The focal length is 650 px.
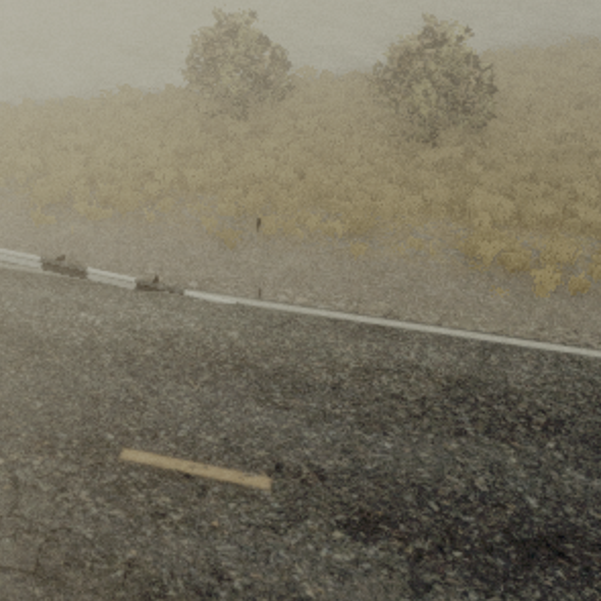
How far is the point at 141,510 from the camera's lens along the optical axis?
9407 mm

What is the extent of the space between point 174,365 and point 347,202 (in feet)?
19.3

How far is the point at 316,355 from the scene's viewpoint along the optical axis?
38.0 ft

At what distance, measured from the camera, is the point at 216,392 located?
10.9 metres

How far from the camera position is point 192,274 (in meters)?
13.4

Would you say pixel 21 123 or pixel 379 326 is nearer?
pixel 379 326

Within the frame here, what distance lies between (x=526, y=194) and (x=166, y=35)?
1624cm

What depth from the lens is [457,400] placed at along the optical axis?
432 inches

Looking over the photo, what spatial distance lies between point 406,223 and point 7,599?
402 inches

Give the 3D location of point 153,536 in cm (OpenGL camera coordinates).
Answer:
(-197, -301, -917)

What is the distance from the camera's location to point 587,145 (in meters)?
17.5

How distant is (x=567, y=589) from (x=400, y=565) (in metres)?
1.98

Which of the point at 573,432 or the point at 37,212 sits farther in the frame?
the point at 37,212

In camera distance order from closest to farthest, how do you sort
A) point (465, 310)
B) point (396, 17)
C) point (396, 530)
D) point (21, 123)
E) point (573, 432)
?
point (396, 530) < point (573, 432) < point (465, 310) < point (21, 123) < point (396, 17)

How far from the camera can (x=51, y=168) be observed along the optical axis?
16.0m

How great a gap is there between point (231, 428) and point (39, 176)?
9524 mm

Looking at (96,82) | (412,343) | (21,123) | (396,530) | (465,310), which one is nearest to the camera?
(396,530)

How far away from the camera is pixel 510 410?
10871mm

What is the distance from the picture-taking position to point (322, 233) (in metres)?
14.5

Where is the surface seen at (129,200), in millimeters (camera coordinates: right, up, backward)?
(-3984, 2350, -14697)

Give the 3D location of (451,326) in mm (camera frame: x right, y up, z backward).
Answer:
(2705, -375, -12397)

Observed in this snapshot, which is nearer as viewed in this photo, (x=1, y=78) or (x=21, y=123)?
(x=21, y=123)

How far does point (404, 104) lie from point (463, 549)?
13099 millimetres
